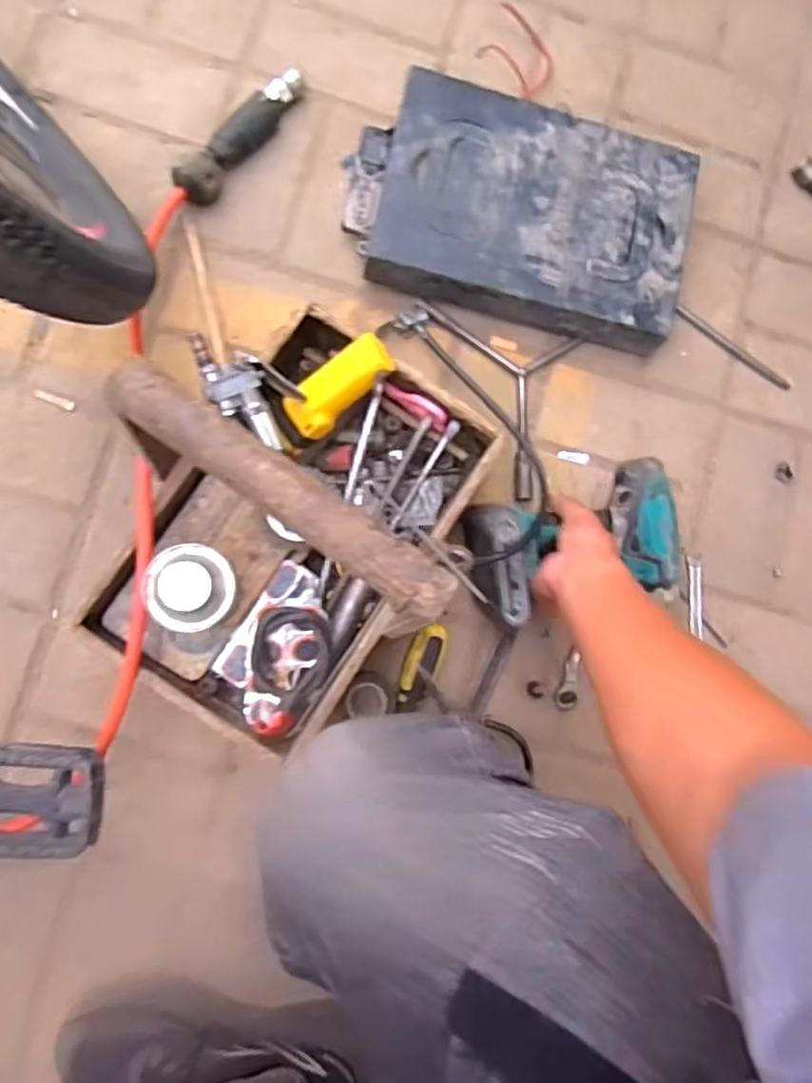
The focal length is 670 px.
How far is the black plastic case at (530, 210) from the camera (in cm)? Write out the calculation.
Edge pixels: (380, 172), (683, 262)
Real size ≈ 32.5 cm
Size in the image = √((683 − 380)² + (262 − 172)²) = 316 px
Distance from the camera = focal length × real size ÷ size in the image = 670 × 32.5 ÷ 316 = 68.9 cm
